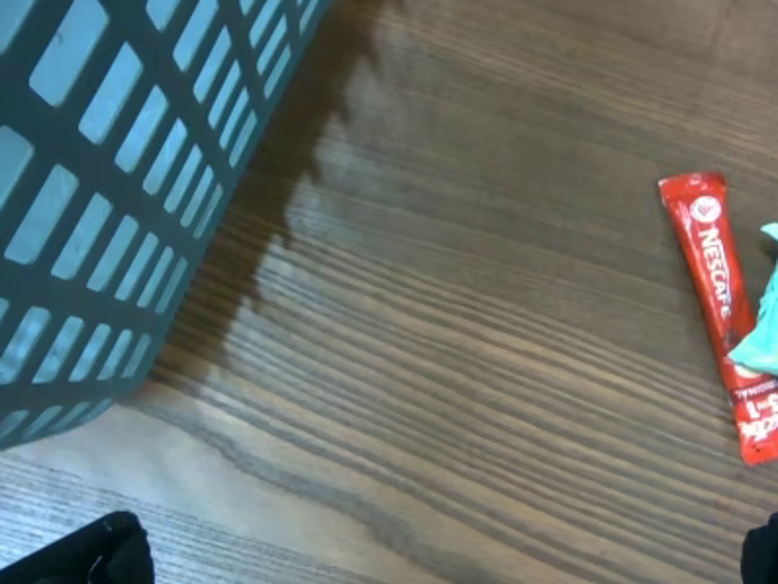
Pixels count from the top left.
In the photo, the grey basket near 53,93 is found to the left of the gripper.
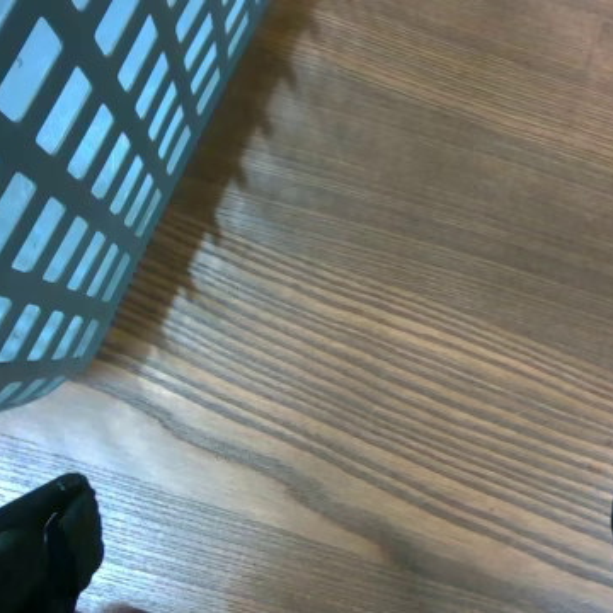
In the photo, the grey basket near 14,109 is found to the left of the gripper.
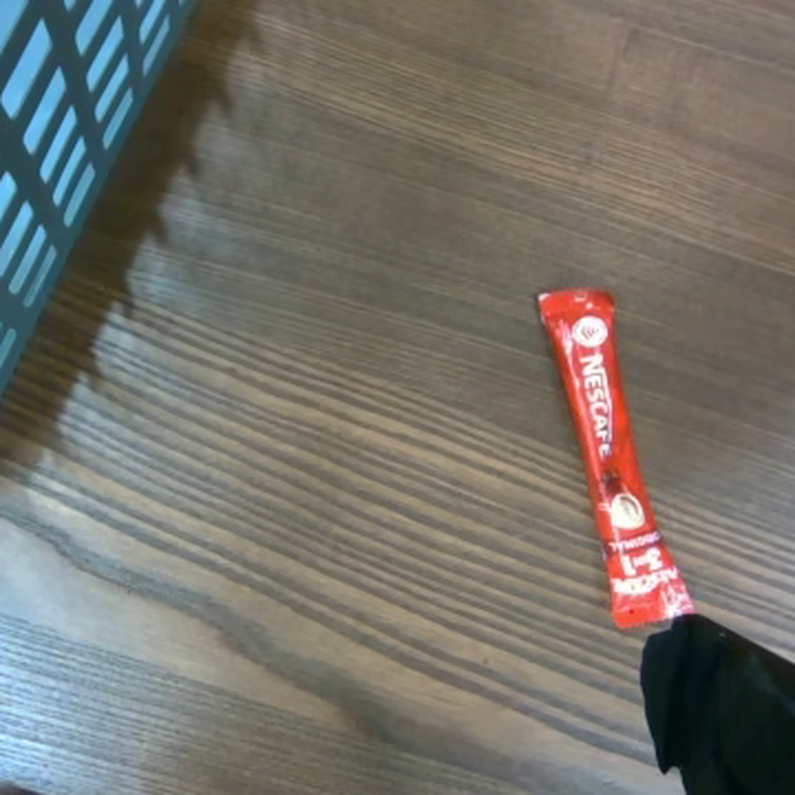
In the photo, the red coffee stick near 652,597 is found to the right of the gripper.
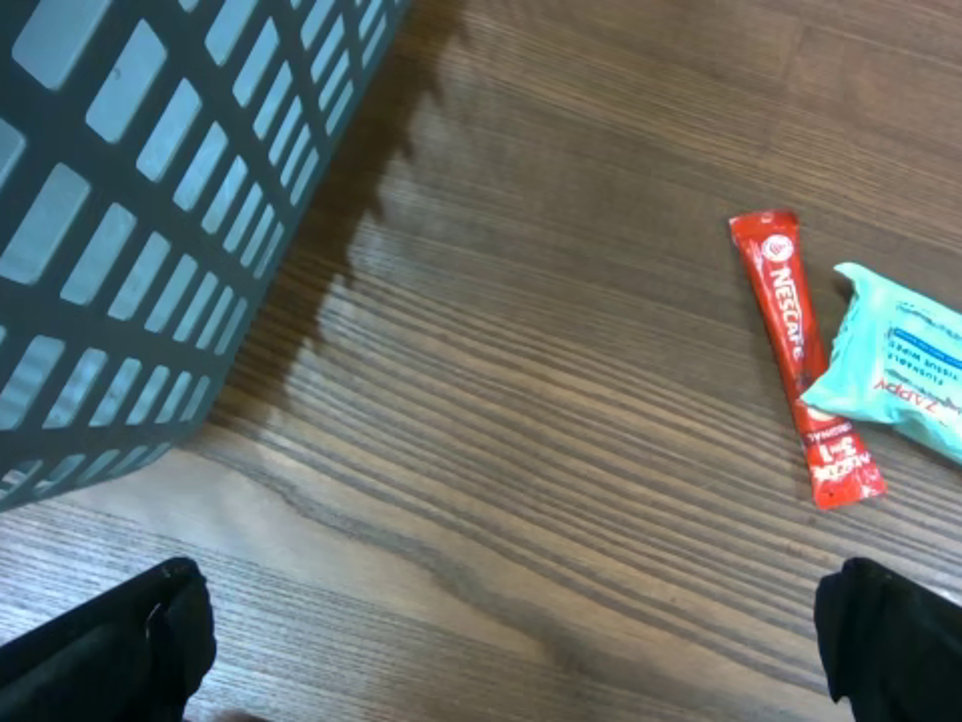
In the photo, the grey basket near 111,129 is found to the left of the gripper.
